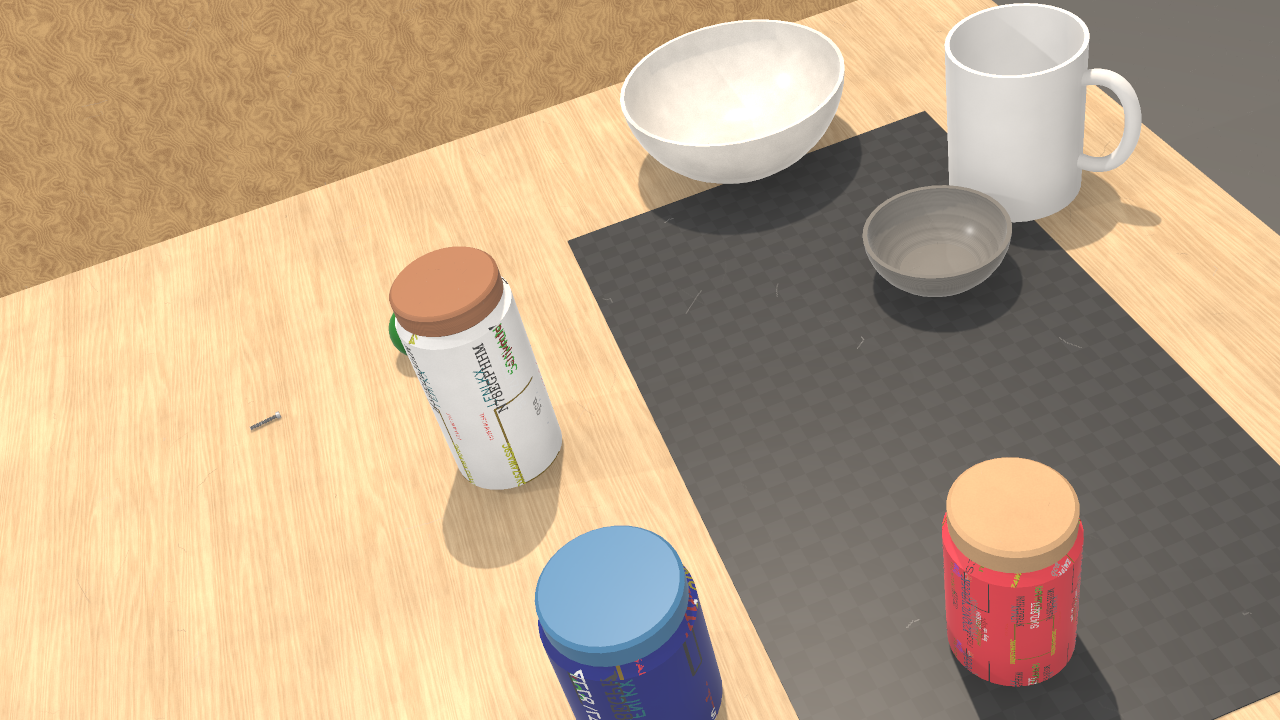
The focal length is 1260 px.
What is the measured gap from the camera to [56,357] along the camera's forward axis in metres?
0.951

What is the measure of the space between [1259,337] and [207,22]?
84.4cm

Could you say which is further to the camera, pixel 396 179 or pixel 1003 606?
pixel 396 179

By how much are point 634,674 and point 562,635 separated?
0.120 ft

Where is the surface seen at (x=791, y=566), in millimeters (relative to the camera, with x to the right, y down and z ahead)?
(82, 112, 682)

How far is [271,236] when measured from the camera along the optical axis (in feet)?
3.314

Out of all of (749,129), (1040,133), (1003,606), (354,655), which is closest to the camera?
(1003,606)

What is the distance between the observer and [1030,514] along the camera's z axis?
0.547 meters

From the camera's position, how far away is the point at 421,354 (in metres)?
0.685

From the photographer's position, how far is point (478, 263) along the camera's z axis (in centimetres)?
69.1

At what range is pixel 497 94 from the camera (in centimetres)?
118.8

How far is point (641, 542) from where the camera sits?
0.585m

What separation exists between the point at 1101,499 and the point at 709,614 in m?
0.219

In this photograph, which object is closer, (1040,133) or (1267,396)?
(1267,396)

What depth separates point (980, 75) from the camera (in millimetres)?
778

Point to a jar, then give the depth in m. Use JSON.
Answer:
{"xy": [476, 366], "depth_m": 0.688}

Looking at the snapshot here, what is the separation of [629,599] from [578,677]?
42 mm

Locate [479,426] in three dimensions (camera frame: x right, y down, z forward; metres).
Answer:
(-0.092, 0.038, 0.719)
